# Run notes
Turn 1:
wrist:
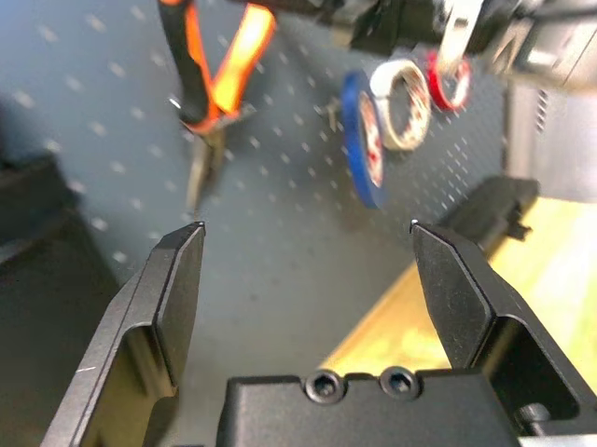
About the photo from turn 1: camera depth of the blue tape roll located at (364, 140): 12.4 inches
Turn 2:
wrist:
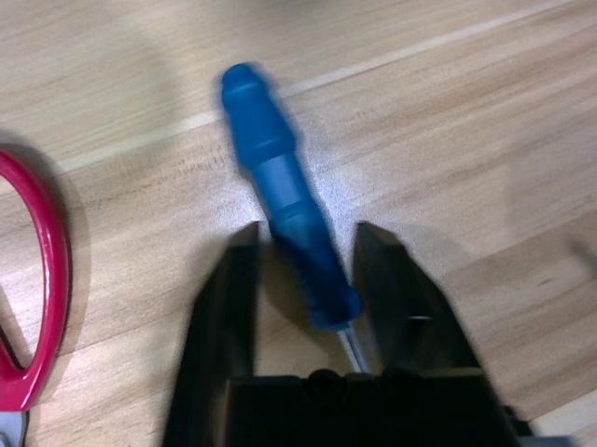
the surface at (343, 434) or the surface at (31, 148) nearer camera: the surface at (343, 434)
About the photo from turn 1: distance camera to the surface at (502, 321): 3.2 inches
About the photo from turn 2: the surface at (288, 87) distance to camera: 5.7 inches
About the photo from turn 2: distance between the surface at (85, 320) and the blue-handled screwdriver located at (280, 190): 3.4 inches
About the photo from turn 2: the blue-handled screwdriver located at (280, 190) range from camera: 4.9 inches
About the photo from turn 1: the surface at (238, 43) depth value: 10.1 inches
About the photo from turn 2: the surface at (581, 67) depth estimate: 6.0 inches
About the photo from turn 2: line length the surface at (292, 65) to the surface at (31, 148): 4.0 inches
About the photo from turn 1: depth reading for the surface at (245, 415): 2.3 inches
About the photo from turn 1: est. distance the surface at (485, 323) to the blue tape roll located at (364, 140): 9.8 inches
